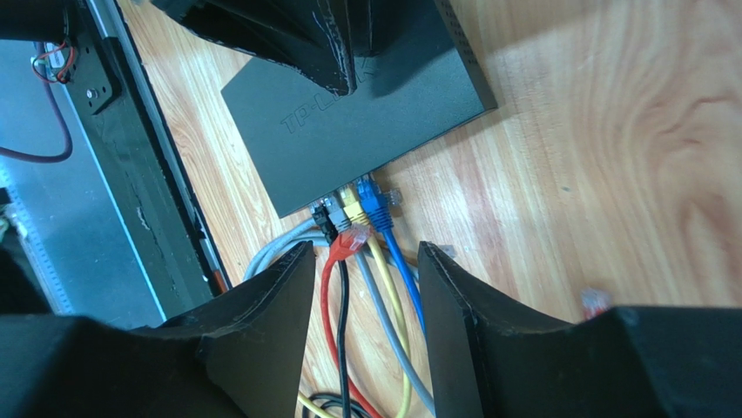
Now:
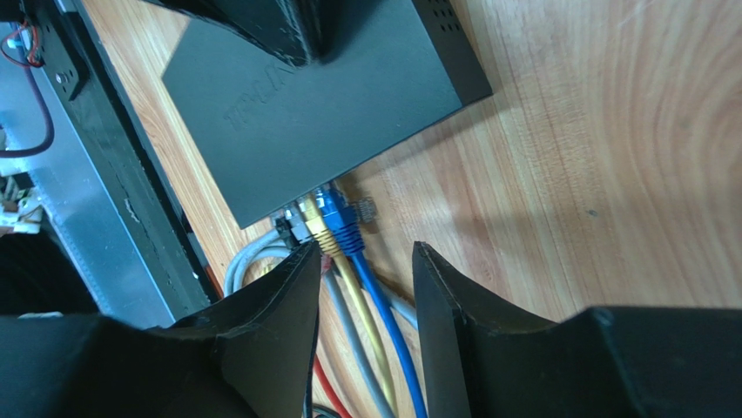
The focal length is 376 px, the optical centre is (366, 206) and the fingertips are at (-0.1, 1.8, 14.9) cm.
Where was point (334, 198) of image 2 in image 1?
[372, 186]
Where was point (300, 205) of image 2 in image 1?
[341, 193]
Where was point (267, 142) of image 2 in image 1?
[319, 142]
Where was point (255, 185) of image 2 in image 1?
[301, 178]
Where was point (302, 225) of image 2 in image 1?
[340, 210]
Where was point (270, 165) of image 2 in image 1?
[319, 161]
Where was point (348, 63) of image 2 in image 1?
[392, 85]
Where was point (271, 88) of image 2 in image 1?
[331, 99]
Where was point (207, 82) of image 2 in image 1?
[269, 95]
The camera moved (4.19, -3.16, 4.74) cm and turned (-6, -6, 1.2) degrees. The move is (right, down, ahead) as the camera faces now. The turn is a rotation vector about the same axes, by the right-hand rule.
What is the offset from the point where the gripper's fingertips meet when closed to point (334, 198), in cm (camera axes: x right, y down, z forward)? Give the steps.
Same point in image 1: (372, 186)
Lens distortion: small
Corrected for the turn = (372, 186) rotated by (6, 6, -1.2) degrees = (411, 145)
Shift in x = 411 − 334 = 77 px
Pixels from centre = 411 − 366 = 45 px
Depth = (focal length × move right − pixels from centre × move ahead) ÷ shift = (376 × 4.19 − 45 × 4.74) ÷ 77 = (1575.44 − 213.3) ÷ 77 = 1362.14 ÷ 77 = 17.7 cm
Right of the camera = (x − centre x) × depth ÷ focal length = (334 − 366) × 17.7 ÷ 376 = -1.5 cm
Down from the camera = (y − centre y) × depth ÷ focal length = (198 − 206) × 17.7 ÷ 376 = -0.4 cm
From the fingertips = (right, down, depth) − fingertips = (-1.5, -0.4, 17.7) − (-0.1, 1.8, 14.9) = (-1.4, -2.2, 2.8) cm
Would closing now pinch that exact spot? no
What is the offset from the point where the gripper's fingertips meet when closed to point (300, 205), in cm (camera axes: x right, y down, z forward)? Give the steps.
Same point in image 1: (341, 193)
Lens distortion: small
Corrected for the turn = (341, 193) rotated by (6, 6, -1.2) degrees = (380, 153)
Shift in x = 380 − 300 = 80 px
Pixels from centre = 380 − 366 = 14 px
Depth = (focal length × move right − pixels from centre × move ahead) ÷ shift = (376 × 4.19 − 14 × 4.74) ÷ 80 = (1575.44 − 66.36) ÷ 80 = 1509.08 ÷ 80 = 18.9 cm
Right of the camera = (x − centre x) × depth ÷ focal length = (300 − 366) × 18.9 ÷ 376 = -3.3 cm
Down from the camera = (y − centre y) × depth ÷ focal length = (205 − 206) × 18.9 ÷ 376 = -0.1 cm
From the fingertips = (right, down, depth) − fingertips = (-3.3, -0.1, 18.9) − (-0.1, 1.8, 14.9) = (-3.2, -1.9, 4.0) cm
Would closing now pinch that exact spot? no
